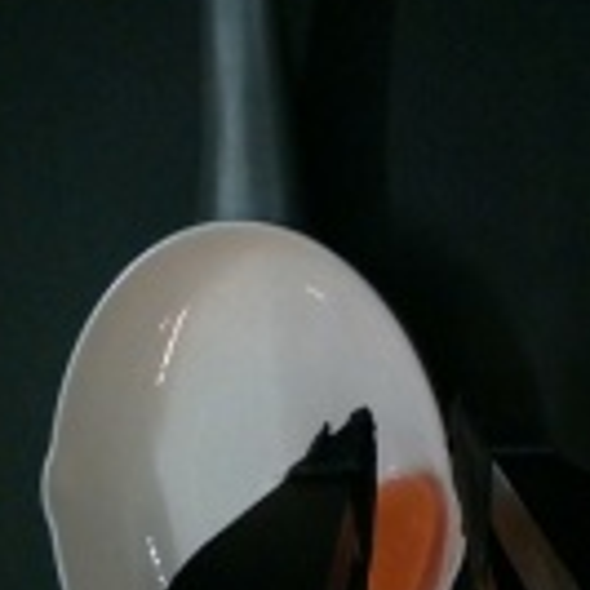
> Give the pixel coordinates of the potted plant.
Not found.
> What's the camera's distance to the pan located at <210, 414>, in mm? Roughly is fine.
205 millimeters.
